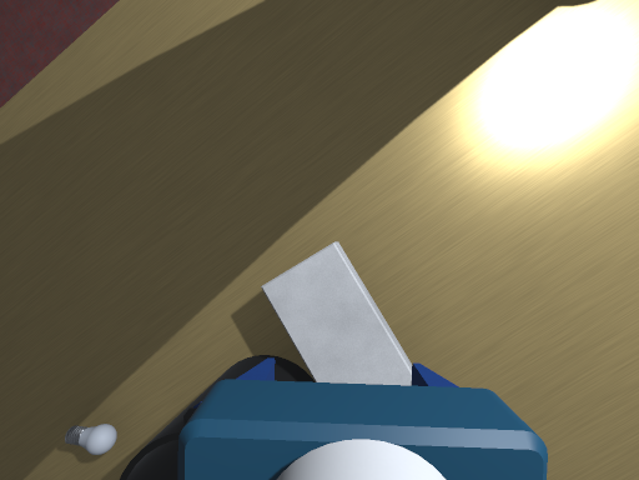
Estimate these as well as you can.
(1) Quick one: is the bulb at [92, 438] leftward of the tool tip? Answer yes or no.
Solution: yes
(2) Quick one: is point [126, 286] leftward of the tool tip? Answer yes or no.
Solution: yes
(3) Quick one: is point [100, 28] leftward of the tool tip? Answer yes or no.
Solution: yes
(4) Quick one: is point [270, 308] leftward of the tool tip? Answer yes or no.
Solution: yes
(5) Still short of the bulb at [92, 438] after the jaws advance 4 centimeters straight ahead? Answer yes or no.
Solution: yes
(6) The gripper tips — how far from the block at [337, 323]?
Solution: around 0.042 meters
